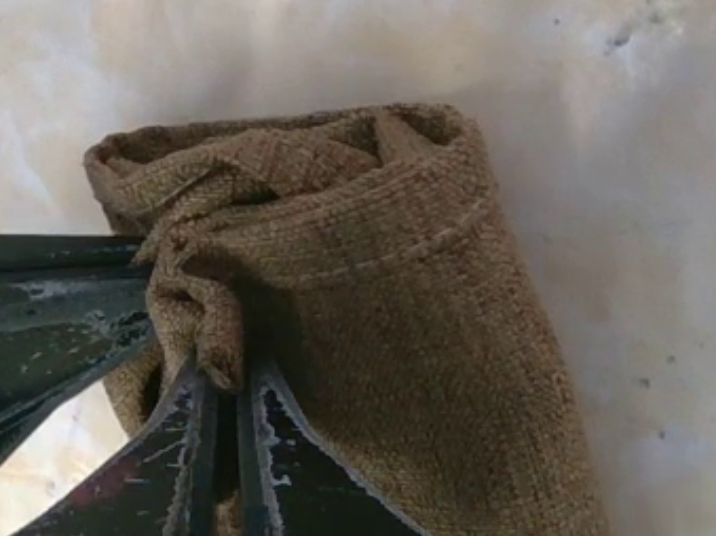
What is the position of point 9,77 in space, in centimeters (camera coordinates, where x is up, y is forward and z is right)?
(4.0, 18.4, -7.3)

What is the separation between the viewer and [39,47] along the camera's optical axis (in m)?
0.178

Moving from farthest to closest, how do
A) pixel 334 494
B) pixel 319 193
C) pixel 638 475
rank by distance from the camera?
pixel 638 475, pixel 319 193, pixel 334 494

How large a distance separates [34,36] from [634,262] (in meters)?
0.122

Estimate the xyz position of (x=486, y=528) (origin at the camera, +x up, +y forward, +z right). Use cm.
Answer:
(-3.8, 13.5, 1.8)

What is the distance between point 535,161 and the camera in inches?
5.45

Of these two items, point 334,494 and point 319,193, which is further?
point 319,193

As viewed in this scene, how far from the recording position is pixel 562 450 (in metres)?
0.135

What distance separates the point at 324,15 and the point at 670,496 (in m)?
0.092

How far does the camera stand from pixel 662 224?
0.435 ft

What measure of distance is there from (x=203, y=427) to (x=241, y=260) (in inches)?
1.09

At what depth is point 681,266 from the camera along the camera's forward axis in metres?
0.133

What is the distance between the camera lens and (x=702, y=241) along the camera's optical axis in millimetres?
131

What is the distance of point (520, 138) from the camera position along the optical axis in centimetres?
13.8

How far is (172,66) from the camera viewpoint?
164 mm

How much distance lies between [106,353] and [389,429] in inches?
1.84

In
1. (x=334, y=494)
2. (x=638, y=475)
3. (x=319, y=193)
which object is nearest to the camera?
(x=334, y=494)

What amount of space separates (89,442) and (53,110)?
7.6 centimetres

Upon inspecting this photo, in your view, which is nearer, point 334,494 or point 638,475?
point 334,494

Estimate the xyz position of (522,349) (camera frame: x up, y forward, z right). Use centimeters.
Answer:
(-1.1, 13.1, 2.2)

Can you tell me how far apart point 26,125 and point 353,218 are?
0.098 m

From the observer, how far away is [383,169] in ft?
0.405
